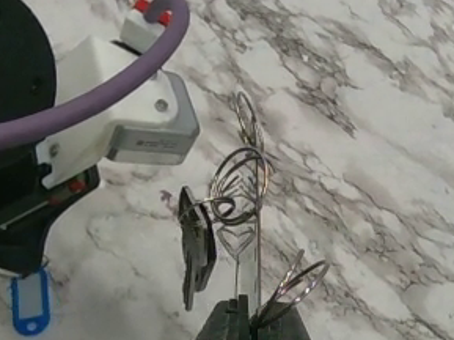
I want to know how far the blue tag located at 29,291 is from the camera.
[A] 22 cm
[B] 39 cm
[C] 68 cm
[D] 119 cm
[B] 39 cm
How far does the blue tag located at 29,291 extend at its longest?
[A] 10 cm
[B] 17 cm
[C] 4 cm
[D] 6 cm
[C] 4 cm
